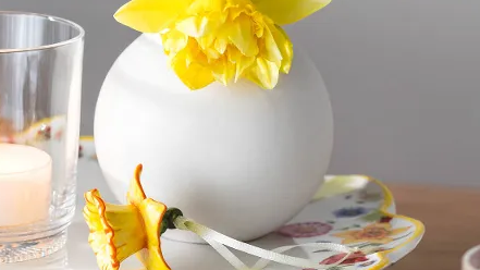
Q: What distance separates the round white ceramic vase at [214, 142] from the camera? Round it.
A: 55 centimetres.
Q: Please tell me the depth of the white ribbon at [257, 250] as seen from the camera. Round it.
A: 54 centimetres.
Q: Distance of the surface at [33, 198] from the lens? Round it.
A: 56 centimetres.
Q: Guess how far the surface at [209, 145] is from the lens. Round it.
A: 55 centimetres.
Q: For this image, determine the depth of the surface at [24, 61]. Round it.
A: 55 centimetres.
Q: depth of the surface at [217, 66]
Round it.
A: 54 centimetres.
